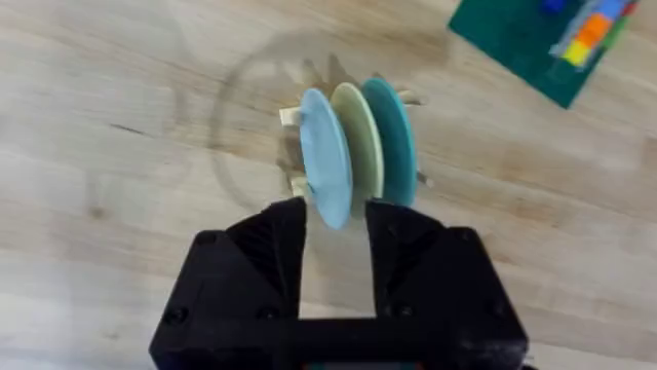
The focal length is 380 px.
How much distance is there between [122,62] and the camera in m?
0.320

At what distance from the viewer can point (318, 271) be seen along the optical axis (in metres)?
0.398

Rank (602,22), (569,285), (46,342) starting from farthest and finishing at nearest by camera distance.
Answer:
(569,285)
(46,342)
(602,22)

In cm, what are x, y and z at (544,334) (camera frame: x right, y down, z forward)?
(26.2, 19.3, 46.5)

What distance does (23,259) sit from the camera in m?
0.348

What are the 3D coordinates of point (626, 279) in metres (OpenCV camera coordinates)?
(0.365, 0.124, 0.467)

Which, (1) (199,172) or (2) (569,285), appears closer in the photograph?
(1) (199,172)

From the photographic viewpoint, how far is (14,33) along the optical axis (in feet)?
0.993

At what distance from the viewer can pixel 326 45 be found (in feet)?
1.126

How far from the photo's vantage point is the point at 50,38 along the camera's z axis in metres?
0.308

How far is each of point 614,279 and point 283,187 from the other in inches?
16.66

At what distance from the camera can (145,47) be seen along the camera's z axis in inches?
12.62

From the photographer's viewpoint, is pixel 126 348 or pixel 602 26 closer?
pixel 602 26

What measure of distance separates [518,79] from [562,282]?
251 mm

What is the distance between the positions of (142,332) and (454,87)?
0.400m

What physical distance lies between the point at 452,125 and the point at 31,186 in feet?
1.305

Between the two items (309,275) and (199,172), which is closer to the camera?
(199,172)

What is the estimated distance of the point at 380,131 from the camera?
26.3cm

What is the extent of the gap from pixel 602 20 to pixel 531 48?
0.239 ft

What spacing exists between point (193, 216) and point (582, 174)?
0.421m

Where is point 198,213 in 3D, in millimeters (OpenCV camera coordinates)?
(-130, 33, 363)

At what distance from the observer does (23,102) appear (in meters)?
0.315

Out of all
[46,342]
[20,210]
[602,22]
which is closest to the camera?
[602,22]
